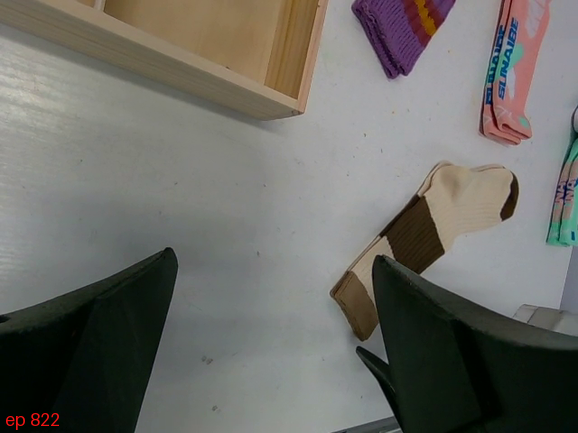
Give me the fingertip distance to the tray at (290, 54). 5.7 in
